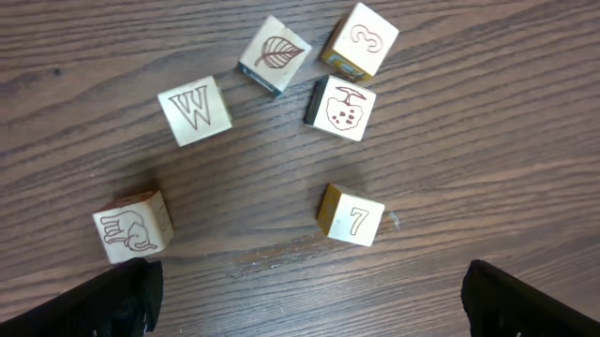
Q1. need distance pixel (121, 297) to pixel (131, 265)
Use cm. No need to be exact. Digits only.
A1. 1

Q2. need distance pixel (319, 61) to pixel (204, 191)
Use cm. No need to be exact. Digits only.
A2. 11

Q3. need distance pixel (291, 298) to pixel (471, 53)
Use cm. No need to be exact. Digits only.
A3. 22

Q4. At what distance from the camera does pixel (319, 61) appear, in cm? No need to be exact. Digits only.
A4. 20

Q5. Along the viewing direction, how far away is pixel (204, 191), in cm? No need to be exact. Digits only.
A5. 20

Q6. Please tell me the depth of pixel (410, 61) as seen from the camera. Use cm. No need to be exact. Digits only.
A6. 21

